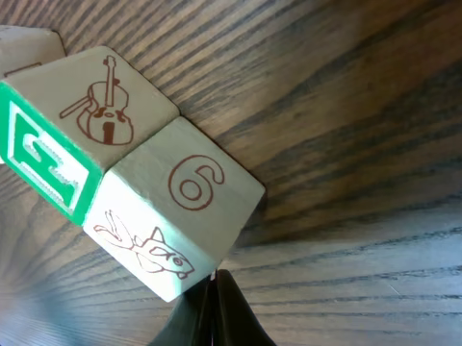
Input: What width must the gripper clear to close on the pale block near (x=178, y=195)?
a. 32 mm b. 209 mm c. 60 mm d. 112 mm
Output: a.
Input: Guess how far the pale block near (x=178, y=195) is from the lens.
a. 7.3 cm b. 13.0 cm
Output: a.
